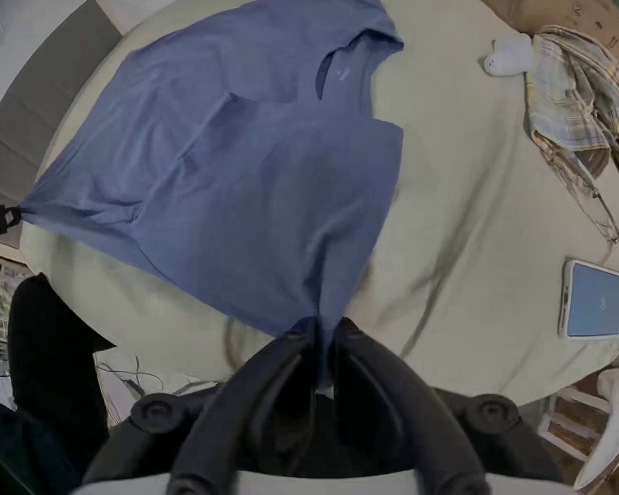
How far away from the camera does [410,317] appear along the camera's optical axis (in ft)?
0.45

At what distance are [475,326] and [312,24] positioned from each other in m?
0.37

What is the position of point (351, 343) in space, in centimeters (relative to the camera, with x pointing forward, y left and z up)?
(8.4, -1.6, -3.8)

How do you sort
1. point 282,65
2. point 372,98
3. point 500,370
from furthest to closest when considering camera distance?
point 282,65
point 372,98
point 500,370

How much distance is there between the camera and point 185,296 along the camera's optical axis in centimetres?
17.6

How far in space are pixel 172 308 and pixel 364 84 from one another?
0.27m

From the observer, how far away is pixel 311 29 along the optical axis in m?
0.20

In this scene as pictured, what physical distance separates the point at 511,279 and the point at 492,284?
0.065 feet

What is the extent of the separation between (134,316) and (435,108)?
356mm

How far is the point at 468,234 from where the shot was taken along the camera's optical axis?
0.14 meters

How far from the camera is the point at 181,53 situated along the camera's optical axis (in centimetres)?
24.9

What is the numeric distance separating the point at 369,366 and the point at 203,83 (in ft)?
1.02

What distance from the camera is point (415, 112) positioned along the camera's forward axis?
0.538 feet

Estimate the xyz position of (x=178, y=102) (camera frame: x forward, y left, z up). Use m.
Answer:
(0.205, 0.160, 0.167)

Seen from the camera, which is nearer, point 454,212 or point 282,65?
point 454,212

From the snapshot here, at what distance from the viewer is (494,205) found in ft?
0.46

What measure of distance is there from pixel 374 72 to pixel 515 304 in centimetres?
24.9

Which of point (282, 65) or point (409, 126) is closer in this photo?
point (409, 126)

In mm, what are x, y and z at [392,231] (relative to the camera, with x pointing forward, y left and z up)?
(150, -58, 10)

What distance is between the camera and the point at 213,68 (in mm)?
215

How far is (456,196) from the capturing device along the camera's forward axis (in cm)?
14.6

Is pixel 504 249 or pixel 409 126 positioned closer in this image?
pixel 504 249

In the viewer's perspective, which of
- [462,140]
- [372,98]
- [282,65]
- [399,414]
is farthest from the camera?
[282,65]
